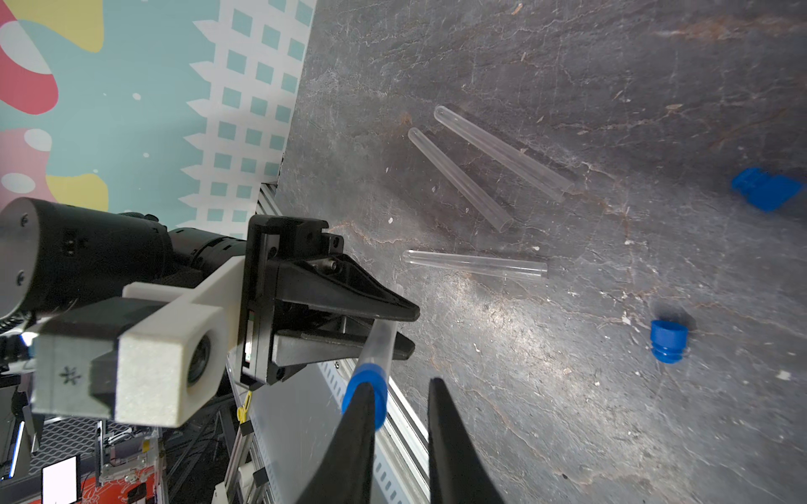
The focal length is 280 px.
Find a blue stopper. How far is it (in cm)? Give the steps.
Pixel: (668, 333)
Endpoints: (665, 362), (670, 322)
Apparent size = √((670 - 665)² + (362 - 322)²) = 40 px
Real size ≈ 2.3 cm
Depth = focal length · real size / apparent size = 280 · 2.3 / 40 = 16.1 cm
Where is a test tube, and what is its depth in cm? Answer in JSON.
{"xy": [525, 166], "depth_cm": 23.2}
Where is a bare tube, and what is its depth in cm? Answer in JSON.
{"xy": [508, 268], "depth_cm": 24.3}
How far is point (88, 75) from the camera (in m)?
0.421
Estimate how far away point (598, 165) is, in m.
0.198
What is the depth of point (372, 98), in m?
0.374
